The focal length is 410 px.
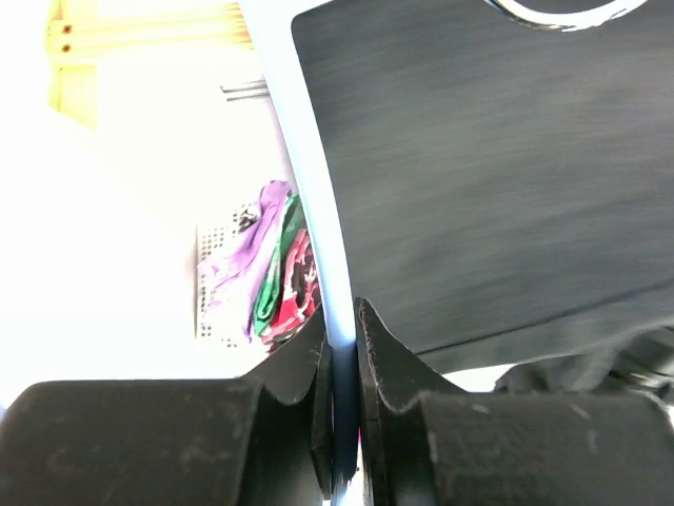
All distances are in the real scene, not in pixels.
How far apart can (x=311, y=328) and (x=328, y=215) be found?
3.5 cm

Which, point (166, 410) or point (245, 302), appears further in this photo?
point (245, 302)

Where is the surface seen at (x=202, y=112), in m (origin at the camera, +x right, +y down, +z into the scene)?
(-0.290, -0.294, 0.851)

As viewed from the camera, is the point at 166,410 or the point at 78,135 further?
the point at 78,135

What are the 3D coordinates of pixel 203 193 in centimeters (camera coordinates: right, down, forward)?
(-27.9, -12.1, 82.6)

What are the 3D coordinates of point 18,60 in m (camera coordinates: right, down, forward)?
(-0.323, -0.192, 0.406)

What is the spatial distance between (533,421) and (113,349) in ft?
1.939

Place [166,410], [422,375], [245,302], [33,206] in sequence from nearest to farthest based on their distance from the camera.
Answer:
[166,410]
[422,375]
[33,206]
[245,302]

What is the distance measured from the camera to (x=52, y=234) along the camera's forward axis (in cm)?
44.0

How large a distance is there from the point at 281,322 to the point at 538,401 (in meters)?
0.651

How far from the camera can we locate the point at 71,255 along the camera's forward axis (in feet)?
1.528

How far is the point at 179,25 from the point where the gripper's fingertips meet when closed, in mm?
416

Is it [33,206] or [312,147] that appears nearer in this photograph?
[312,147]

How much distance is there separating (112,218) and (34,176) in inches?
4.92

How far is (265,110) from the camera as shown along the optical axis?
3.356ft

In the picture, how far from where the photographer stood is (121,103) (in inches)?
22.75

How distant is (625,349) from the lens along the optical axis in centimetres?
28.0

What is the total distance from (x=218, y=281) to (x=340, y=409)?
58.8 centimetres

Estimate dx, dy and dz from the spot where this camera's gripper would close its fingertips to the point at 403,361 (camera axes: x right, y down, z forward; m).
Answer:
(0.013, 0.005, -0.058)

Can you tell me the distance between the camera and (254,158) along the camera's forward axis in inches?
39.78

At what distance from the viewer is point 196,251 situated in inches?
30.41

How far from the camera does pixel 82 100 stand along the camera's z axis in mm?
455

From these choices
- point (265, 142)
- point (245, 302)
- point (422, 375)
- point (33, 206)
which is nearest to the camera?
point (422, 375)

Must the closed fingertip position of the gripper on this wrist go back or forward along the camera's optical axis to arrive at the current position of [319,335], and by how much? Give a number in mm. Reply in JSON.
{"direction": "back", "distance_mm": 45}

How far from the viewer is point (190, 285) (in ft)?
2.433

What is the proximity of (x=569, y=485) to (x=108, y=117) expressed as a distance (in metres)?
0.649

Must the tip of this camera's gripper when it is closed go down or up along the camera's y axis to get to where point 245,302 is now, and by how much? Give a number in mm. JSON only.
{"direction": "down", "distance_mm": 58}
